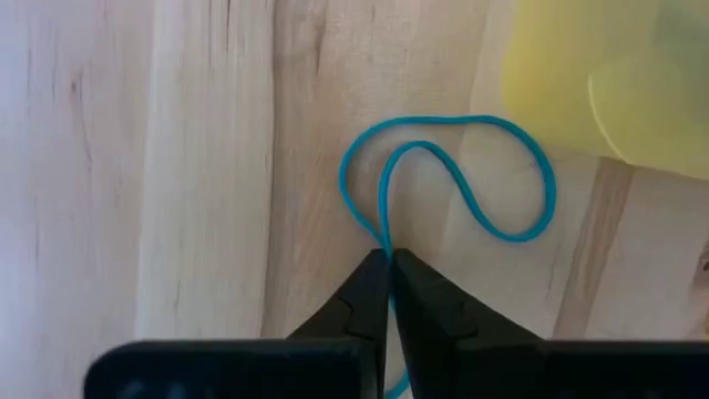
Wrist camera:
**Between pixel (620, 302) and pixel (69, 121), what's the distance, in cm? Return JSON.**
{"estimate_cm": 14.9}

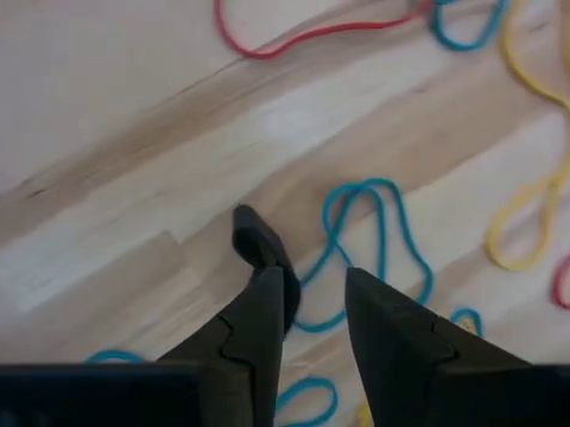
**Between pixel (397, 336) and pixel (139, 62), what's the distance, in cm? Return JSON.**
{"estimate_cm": 12.8}

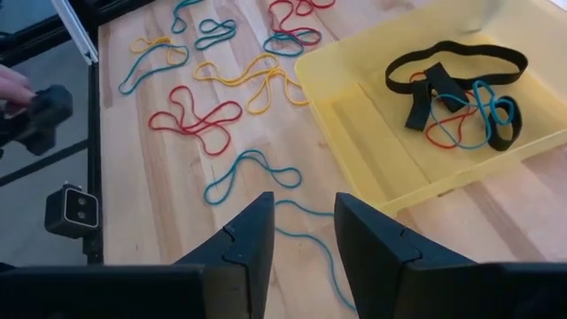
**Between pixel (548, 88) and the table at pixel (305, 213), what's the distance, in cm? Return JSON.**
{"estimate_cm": 29.0}

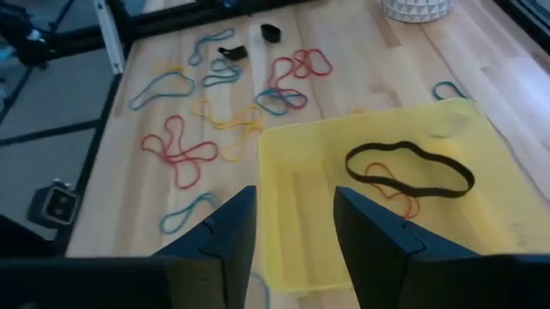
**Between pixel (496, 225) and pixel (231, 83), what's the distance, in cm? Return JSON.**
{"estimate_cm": 42.5}

